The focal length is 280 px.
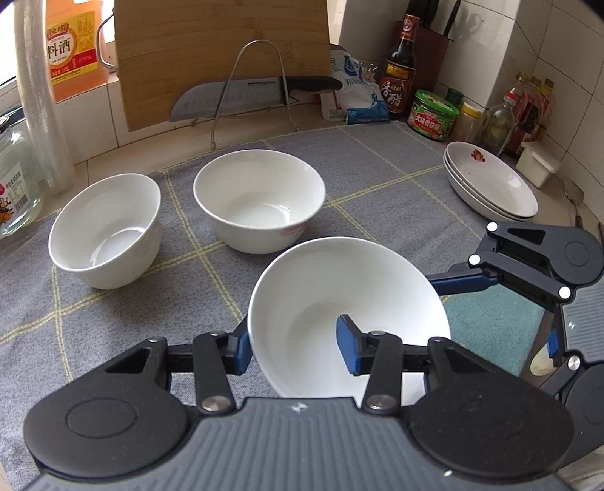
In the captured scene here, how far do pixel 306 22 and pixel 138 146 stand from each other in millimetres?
337

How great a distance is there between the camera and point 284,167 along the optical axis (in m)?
0.266

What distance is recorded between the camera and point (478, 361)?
0.073 metres

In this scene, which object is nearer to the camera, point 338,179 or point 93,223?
point 93,223

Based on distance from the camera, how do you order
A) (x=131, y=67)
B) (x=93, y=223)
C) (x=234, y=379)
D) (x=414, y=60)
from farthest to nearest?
(x=414, y=60) > (x=131, y=67) > (x=93, y=223) > (x=234, y=379)

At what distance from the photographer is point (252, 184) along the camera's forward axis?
0.896 ft

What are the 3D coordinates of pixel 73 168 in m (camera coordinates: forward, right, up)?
(0.278, -0.307, 0.116)

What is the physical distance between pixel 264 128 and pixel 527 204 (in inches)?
17.86

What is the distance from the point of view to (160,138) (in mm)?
371

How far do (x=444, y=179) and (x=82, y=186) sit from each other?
533 mm

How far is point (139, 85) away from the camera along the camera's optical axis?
10.04 inches

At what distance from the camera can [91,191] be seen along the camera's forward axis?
0.668ft

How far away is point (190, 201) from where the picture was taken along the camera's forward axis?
0.284 meters

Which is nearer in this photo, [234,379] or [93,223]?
[234,379]

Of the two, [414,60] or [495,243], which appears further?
[414,60]

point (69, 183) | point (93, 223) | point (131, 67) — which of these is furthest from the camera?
point (69, 183)

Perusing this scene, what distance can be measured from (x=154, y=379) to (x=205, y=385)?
0.016m

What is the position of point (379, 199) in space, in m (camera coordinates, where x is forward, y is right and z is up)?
(0.330, 0.099, 0.066)

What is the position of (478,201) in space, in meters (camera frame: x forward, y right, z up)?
(0.318, 0.241, 0.071)

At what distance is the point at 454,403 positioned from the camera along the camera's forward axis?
5.2 centimetres

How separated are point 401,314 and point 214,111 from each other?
339 millimetres

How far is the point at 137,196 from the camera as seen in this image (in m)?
0.221

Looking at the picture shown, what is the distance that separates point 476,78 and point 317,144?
453 mm
